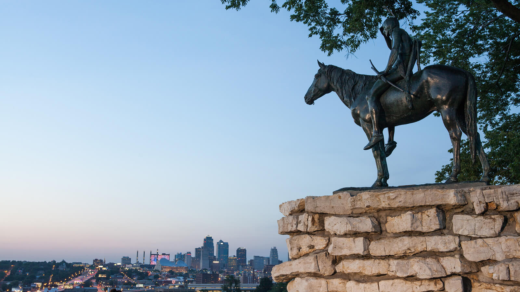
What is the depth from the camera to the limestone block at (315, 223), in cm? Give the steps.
Edges: (315, 213), (315, 231)
Actual size parallel to the image plane ≈ 18.7 cm
Size in the image = 231 - 213 = 18 px
Focal length ≈ 430 px
Distance = focal length × actual size / size in the image = 430 × 18.7 / 18 = 446.7 cm
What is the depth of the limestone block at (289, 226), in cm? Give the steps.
Edges: (277, 224), (297, 224)
Actual size parallel to the image plane ≈ 22.1 cm
Size in the image = 297 - 277 = 20 px
Distance = focal length × actual size / size in the image = 430 × 22.1 / 20 = 475.1 cm
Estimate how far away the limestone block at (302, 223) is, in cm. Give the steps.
Edges: (305, 213), (303, 231)
Actual size parallel to the image plane ≈ 20.3 cm
Size in the image = √((305 - 303)² + (231 - 213)²) = 18 px
Distance = focal length × actual size / size in the image = 430 × 20.3 / 18 = 484.9 cm
